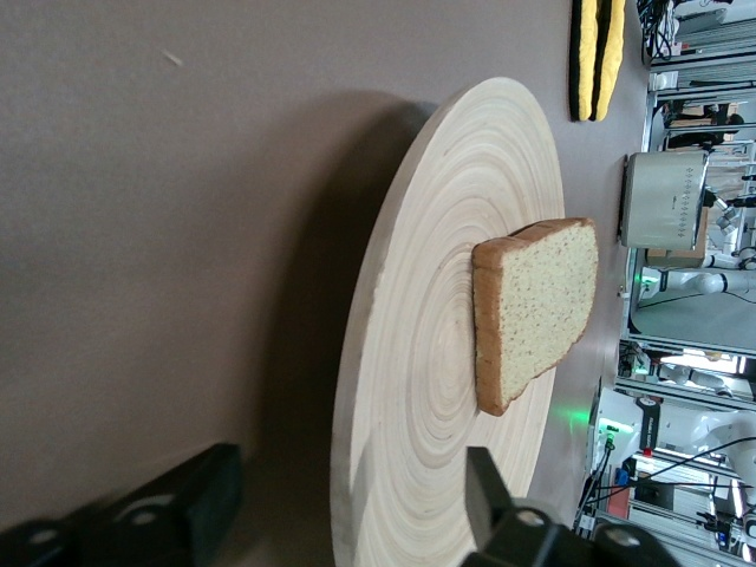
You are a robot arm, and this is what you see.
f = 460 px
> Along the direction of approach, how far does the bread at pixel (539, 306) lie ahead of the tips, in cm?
15.0
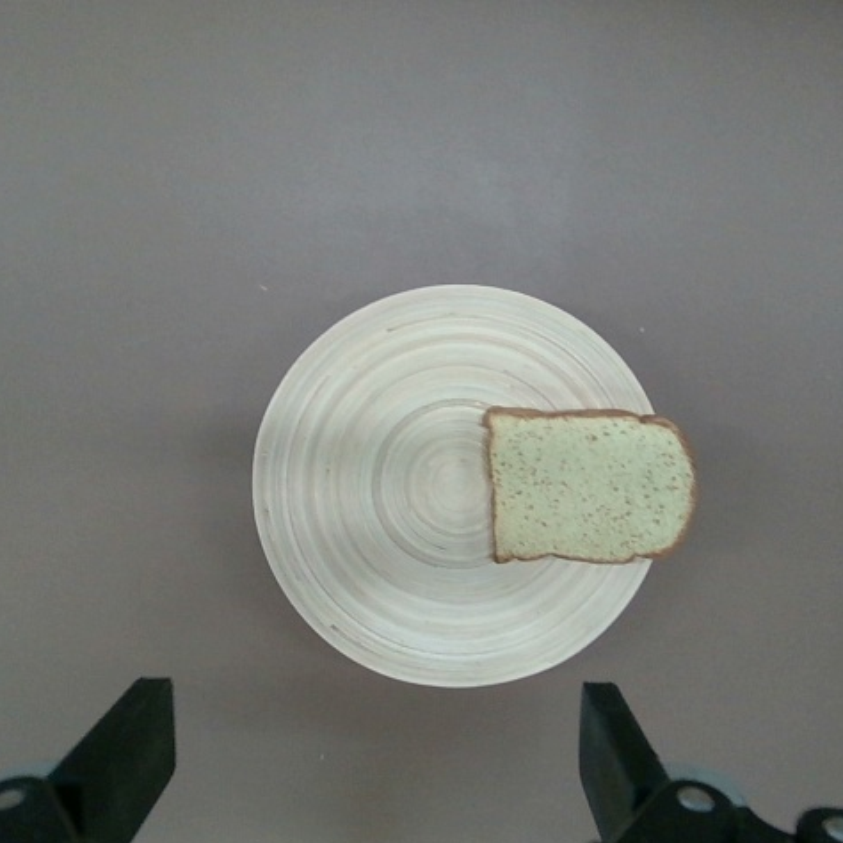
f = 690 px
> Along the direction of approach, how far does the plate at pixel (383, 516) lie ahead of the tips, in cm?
36.5
